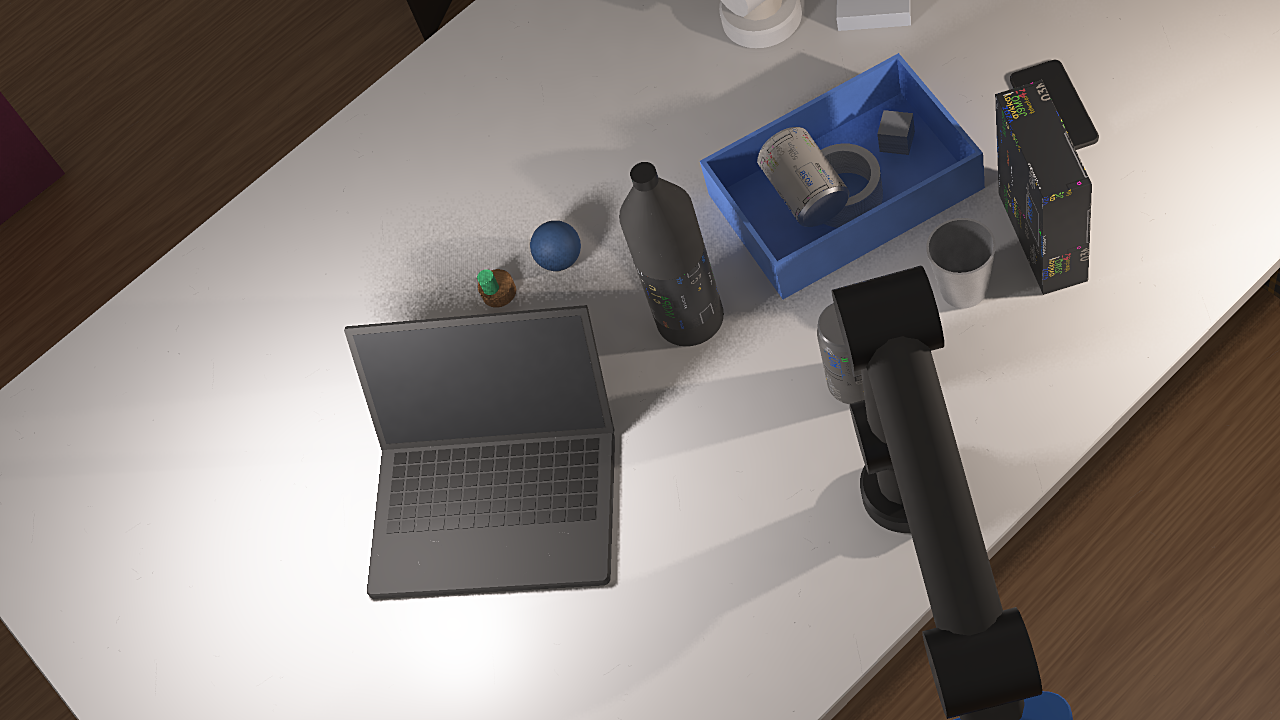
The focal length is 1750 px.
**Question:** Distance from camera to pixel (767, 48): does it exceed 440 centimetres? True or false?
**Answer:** false

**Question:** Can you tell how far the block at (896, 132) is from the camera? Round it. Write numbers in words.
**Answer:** two hundred twenty-seven centimetres

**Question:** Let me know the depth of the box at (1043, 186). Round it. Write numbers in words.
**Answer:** one hundred ninety-nine centimetres

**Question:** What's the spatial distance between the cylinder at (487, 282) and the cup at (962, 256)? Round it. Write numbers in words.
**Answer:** sixty-one centimetres

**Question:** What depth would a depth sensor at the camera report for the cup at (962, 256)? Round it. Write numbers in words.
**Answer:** two hundred seventeen centimetres

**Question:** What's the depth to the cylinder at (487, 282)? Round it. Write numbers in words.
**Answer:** two hundred twenty-six centimetres

